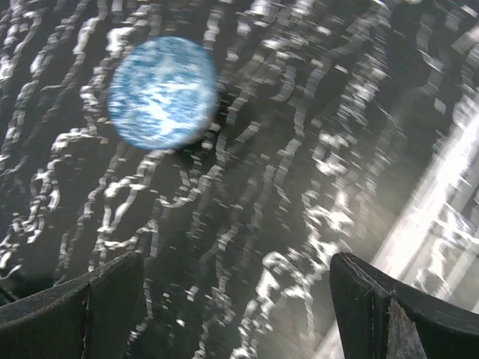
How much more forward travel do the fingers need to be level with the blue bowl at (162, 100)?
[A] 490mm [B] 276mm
[B] 276mm
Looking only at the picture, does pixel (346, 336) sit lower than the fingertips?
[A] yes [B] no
[A] yes
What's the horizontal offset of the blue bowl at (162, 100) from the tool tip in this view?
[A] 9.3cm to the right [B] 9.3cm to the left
[B] 9.3cm to the left
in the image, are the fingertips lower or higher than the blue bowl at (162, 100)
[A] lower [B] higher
[A] lower
